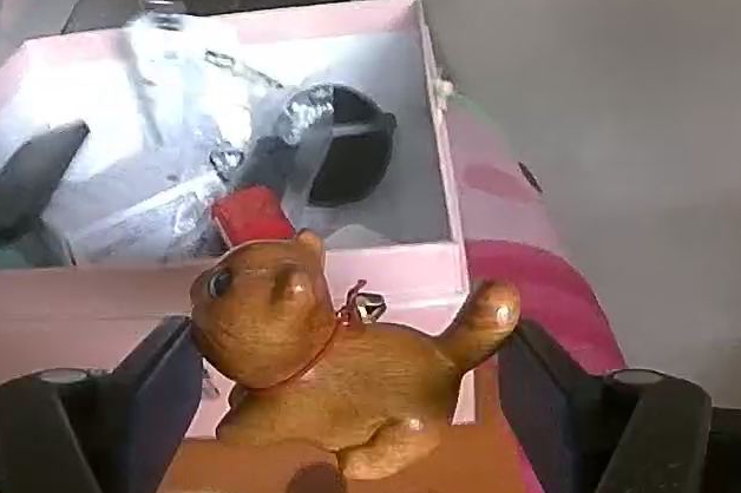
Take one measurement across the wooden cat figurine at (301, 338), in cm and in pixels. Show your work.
Physical span ≈ 4.3 cm
Edges: (190, 296), (459, 399)
Span in pixels = √((459 - 190)² + (399 - 296)²) = 288 px
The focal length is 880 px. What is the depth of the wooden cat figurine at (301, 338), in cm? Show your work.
Distance = focal length · physical span / span in pixels = 880 · 4.3 / 288 = 13.1 cm
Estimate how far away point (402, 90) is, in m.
0.413
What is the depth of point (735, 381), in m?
0.354
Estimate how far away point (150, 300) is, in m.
0.241
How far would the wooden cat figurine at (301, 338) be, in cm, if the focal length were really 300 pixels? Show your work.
Distance = focal length · physical span / span in pixels = 300 · 4.3 / 288 = 4.5 cm
